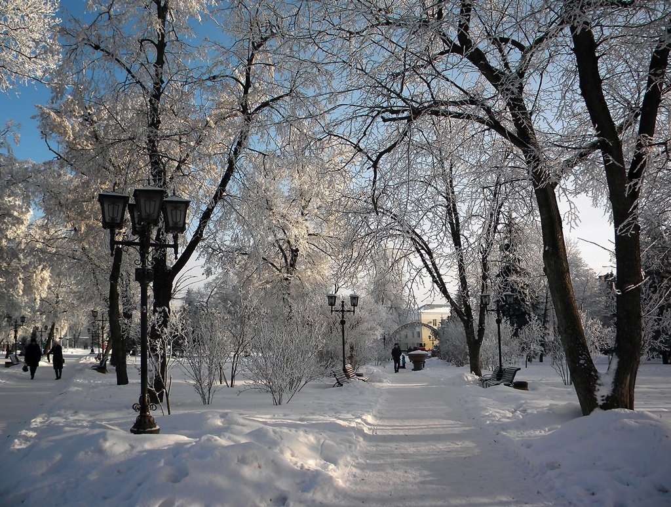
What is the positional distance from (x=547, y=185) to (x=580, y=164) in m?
1.08

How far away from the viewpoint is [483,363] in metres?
28.6

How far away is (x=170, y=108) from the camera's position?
1110 cm

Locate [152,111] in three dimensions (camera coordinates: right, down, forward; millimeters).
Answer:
(-4558, -3531, 10992)

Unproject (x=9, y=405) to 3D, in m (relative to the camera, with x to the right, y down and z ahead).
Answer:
(-8.18, 3.82, 11.09)

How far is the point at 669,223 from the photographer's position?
7953mm

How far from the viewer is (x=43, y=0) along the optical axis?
11.9 meters

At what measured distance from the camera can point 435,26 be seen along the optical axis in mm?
5348

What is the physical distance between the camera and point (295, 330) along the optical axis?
12.0 meters

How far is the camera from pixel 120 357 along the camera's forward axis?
15.2 m

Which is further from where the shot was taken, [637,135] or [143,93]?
[143,93]

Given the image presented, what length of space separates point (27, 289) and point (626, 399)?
26.8 meters

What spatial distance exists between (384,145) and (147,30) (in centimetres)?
826

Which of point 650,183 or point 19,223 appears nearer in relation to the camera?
point 650,183

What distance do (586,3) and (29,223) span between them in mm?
30398

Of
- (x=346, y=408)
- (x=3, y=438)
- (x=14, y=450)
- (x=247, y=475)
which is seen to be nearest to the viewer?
(x=247, y=475)

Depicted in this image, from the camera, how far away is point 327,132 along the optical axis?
7.10 metres

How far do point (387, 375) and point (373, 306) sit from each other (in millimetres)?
17229

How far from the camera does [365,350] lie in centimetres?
2733

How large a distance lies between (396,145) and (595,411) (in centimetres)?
479

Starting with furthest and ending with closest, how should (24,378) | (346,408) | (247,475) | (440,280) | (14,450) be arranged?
(24,378), (440,280), (346,408), (14,450), (247,475)

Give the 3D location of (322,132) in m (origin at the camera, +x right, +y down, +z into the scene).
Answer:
(-0.22, -2.05, 7.48)

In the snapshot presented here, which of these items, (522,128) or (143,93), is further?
(143,93)
